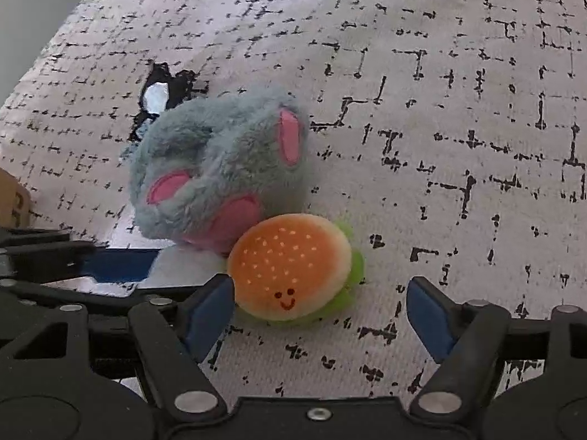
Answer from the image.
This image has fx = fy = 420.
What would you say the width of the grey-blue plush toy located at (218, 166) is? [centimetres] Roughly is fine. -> 9
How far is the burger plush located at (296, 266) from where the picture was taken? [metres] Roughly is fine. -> 0.18
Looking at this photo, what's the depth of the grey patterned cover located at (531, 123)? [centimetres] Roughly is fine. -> 22
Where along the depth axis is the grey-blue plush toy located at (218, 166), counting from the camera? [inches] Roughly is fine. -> 7
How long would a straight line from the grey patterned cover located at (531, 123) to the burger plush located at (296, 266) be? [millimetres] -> 154
